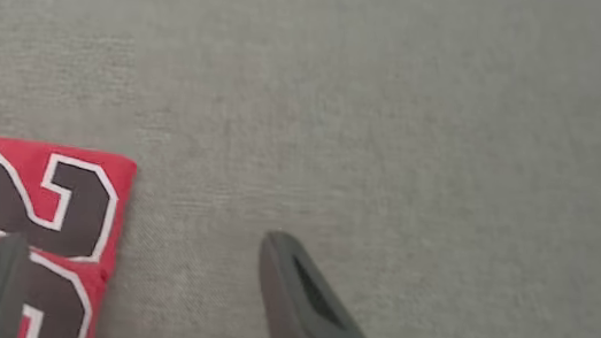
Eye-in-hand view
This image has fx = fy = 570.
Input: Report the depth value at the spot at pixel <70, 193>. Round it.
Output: approximately 0.18 m
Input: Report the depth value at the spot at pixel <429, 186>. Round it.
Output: approximately 0.24 m
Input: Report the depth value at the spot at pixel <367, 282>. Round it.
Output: approximately 0.21 m
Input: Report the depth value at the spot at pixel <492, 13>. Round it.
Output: approximately 0.30 m
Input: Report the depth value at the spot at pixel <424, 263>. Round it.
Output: approximately 0.22 m
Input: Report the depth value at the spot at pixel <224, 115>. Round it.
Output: approximately 0.23 m
